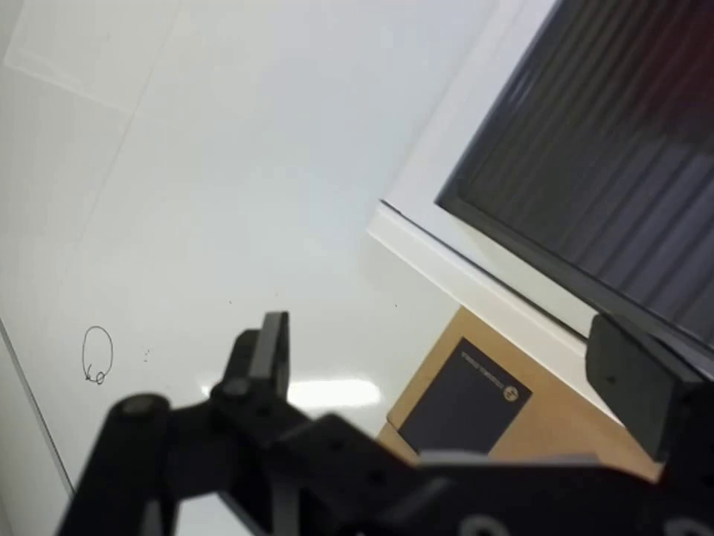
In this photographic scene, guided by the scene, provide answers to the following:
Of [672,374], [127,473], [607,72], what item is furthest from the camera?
[607,72]

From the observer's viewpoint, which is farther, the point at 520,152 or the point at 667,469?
the point at 520,152

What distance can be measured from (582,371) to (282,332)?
0.552 ft

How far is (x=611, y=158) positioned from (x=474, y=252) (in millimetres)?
77

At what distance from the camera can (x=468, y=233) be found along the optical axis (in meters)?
0.29

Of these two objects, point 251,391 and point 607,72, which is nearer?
point 251,391

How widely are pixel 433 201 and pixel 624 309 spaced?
0.11 metres

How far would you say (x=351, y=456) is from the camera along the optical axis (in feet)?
0.29

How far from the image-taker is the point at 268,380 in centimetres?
11.9

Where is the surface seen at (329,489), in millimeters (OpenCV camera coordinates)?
(-4, 34, 84)

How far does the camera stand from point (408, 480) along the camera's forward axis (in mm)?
84

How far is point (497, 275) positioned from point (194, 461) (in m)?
0.20

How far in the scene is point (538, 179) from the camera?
0.28 metres

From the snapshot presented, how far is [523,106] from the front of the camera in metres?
0.29

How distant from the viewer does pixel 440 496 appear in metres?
0.08

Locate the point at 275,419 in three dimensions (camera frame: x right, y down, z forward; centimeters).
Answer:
(-1.6, 2.9, 10.5)

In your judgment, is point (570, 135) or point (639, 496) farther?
point (570, 135)

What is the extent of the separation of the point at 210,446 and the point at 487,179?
22.7 centimetres

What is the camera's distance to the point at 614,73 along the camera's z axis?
266 millimetres

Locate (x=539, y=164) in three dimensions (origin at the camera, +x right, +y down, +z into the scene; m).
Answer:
(0.092, -0.052, 0.280)

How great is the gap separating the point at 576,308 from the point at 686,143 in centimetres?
8.5

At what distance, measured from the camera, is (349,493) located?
82 millimetres

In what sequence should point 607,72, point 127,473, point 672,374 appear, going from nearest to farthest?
point 127,473, point 672,374, point 607,72
